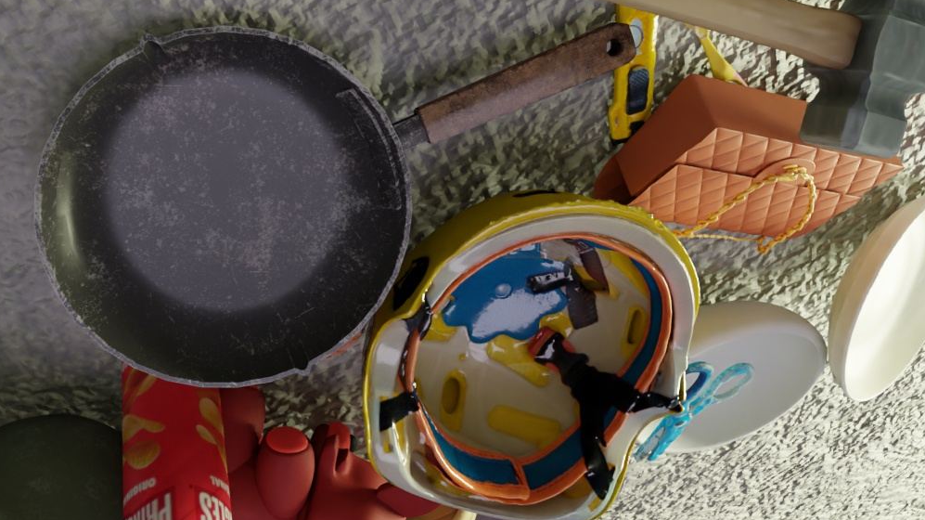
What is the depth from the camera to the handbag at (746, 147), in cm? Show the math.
Opposite edges: (595, 196), (902, 167)
Physical size across the view ≈ 20.7 cm
Size in the image = √((902 - 595)² + (196 - 167)²) = 308 px
Focal length ≈ 850 px
Distance = focal length · physical size / size in the image = 850 · 20.7 / 308 = 57.1 cm
